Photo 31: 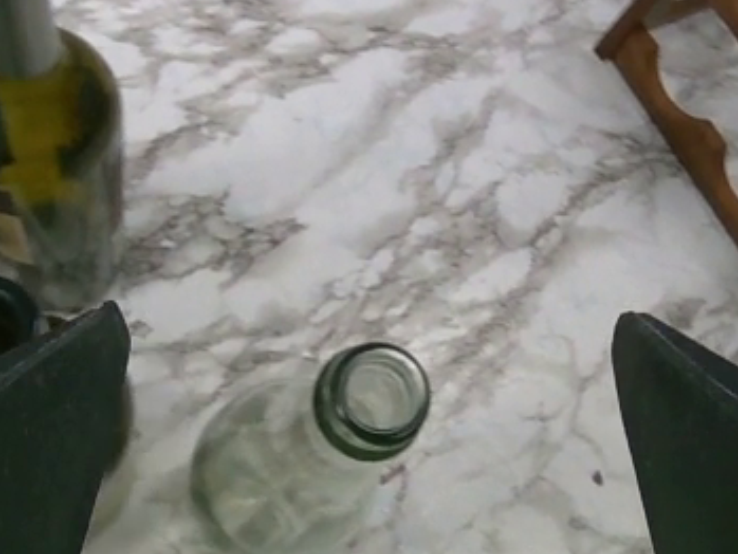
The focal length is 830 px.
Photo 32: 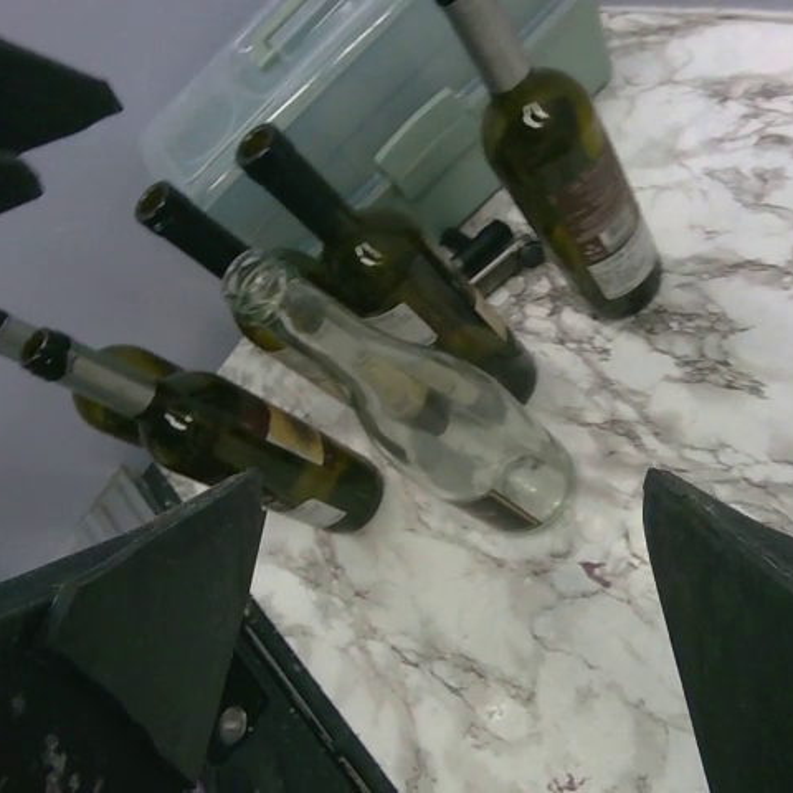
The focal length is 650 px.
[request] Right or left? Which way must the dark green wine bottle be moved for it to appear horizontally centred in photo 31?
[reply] right
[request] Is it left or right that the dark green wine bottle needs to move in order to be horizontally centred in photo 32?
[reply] left
